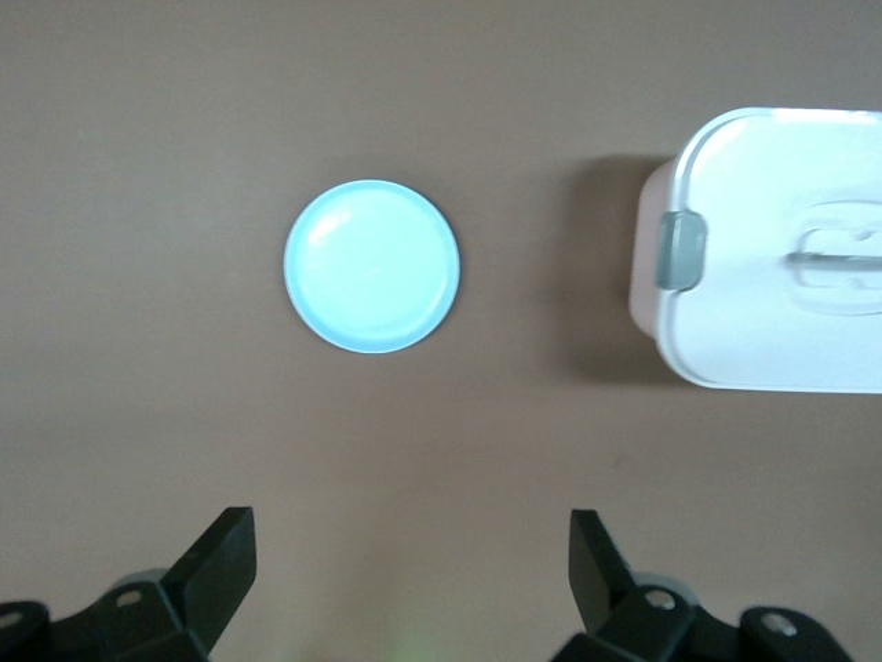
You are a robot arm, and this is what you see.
To bring the fingertips to the blue plate seen at (372, 265), the gripper must move 7.0 centimetres left, 10.3 centimetres up and 43.2 centimetres forward.
With respect to the gripper tips, the lateral displacement of the box seen at (757, 248) is 27.4 centimetres right.
Aiming the end effector at the box seen at (757, 248) requires, in the camera image, a move up.
The remaining forward travel before the fingers are even with the box seen at (757, 248) is 29.7 centimetres.
